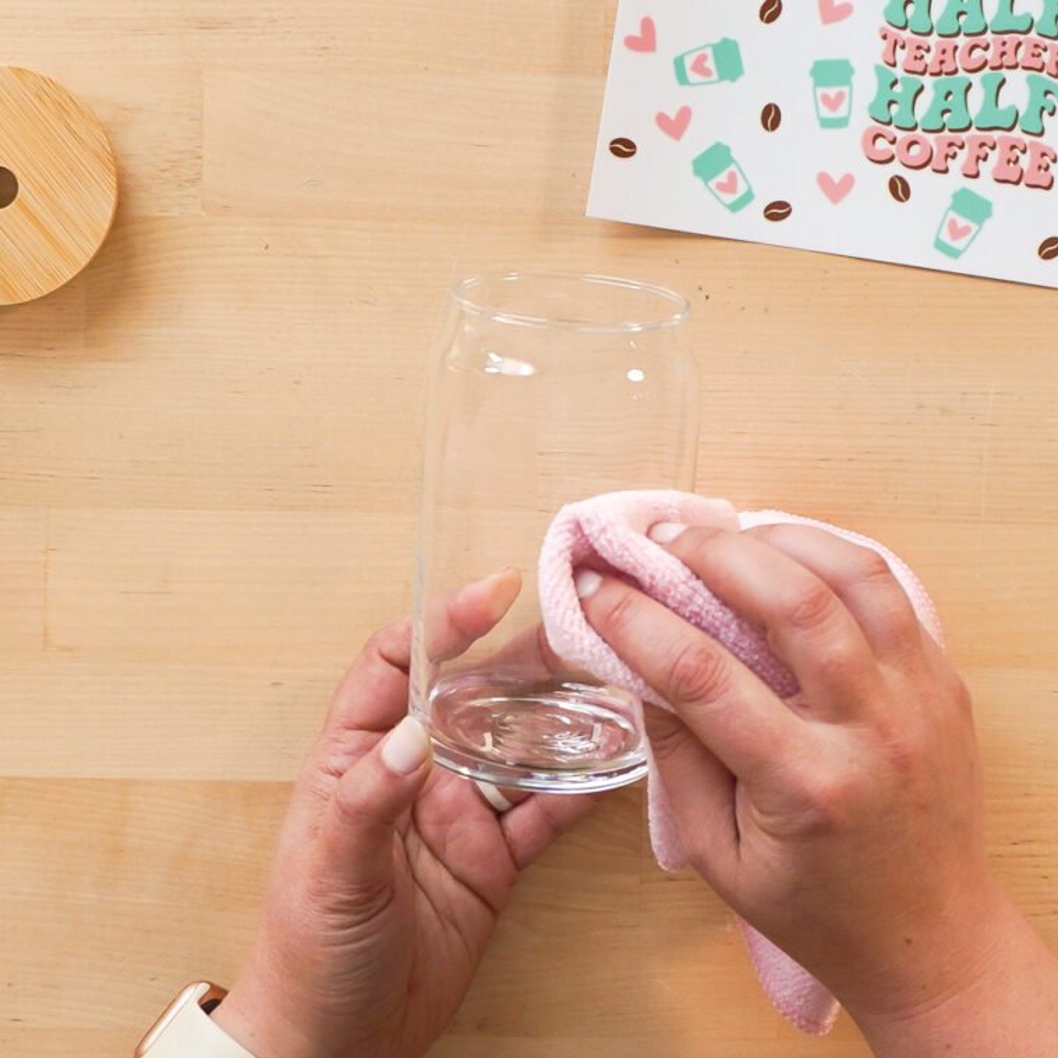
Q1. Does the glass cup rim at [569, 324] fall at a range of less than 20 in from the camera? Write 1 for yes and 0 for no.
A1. 1

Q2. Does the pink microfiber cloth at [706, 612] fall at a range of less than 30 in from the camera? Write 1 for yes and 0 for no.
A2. 1

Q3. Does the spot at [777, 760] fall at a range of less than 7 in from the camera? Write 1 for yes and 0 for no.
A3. 0

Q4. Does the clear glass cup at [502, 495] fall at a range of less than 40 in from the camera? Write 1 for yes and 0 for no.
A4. 1

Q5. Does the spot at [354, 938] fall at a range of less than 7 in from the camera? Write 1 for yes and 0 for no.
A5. 0

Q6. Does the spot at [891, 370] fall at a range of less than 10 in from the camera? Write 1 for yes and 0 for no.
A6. 0

